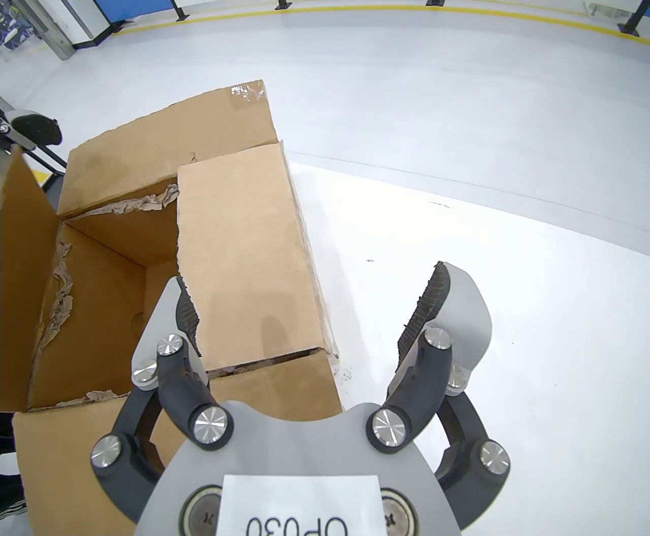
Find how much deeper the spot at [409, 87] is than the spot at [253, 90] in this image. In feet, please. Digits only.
3.7

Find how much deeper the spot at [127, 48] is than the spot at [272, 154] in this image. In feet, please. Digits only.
7.4

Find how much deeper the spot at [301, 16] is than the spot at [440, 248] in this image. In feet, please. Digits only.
5.6

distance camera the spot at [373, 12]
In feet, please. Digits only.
6.2

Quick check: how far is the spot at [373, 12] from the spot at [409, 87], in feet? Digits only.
3.8

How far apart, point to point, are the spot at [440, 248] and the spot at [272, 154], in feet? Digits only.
0.9

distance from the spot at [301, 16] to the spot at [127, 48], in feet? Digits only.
6.6

